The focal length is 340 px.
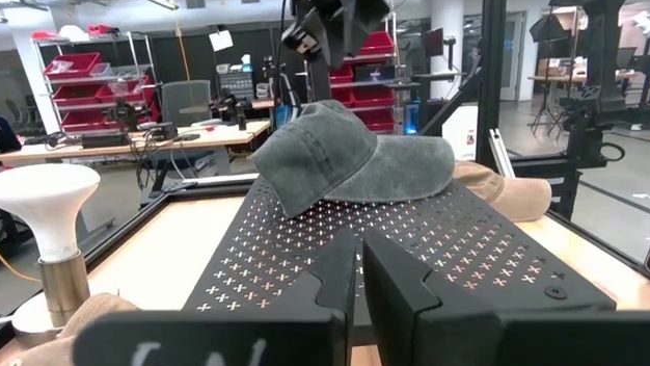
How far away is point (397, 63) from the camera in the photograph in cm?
435.9

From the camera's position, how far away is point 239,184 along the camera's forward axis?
2.757 ft

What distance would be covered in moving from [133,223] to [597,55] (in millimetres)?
993

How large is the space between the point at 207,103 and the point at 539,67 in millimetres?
4147

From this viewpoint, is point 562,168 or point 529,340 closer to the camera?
point 529,340

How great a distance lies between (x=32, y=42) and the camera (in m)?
4.620

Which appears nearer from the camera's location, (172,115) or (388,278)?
(388,278)

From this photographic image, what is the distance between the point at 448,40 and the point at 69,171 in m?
3.844

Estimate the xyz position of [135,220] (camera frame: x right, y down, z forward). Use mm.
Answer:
(-370, 74, 657)

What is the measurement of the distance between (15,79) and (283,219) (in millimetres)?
6259

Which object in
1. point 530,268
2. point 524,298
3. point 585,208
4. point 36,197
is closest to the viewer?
point 524,298

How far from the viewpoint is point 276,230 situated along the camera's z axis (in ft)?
0.866

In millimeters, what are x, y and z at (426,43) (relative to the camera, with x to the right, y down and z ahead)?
(1086, -1499, 3596)

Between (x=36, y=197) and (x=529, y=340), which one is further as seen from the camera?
(x=36, y=197)

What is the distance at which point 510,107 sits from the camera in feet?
14.722

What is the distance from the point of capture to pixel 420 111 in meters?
3.559

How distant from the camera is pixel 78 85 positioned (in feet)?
15.219

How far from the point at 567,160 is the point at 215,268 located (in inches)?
33.46

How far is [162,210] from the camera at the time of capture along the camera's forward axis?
0.734 meters

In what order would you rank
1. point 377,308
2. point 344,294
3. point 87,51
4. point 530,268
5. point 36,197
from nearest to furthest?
point 344,294 → point 377,308 → point 530,268 → point 36,197 → point 87,51

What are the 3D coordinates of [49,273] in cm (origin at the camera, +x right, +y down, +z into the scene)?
(-30.0, 9.9, 36.5)

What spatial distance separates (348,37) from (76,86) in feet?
18.458

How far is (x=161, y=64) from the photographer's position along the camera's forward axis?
4919 mm
